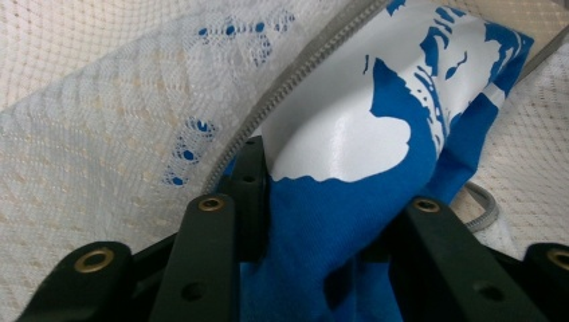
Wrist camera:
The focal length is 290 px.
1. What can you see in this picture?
My black gripper fingers are around a piece of blue fabric with a white printed design, which lies at the zippered opening of a white mesh bag.
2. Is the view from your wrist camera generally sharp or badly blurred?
Generally sharp
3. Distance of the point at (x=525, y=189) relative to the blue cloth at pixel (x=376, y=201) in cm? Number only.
14.2
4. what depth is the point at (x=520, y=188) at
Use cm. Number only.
15.8
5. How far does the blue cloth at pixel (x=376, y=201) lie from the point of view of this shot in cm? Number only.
6.8
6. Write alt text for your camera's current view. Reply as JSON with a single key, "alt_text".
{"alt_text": "Black gripper fingers around blue fabric with a white print, at the zippered opening of a white mesh bag"}
